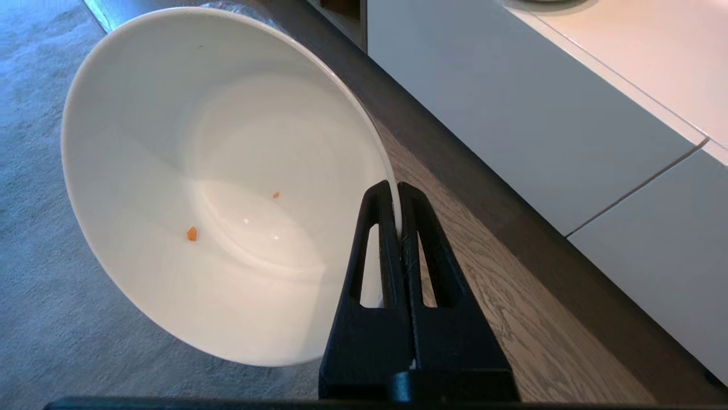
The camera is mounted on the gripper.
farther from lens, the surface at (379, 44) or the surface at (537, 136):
surface at (379, 44)
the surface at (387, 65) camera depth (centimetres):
81.3
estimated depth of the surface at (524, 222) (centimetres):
79.6
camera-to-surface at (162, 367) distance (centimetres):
67.9
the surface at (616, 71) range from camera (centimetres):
43.1
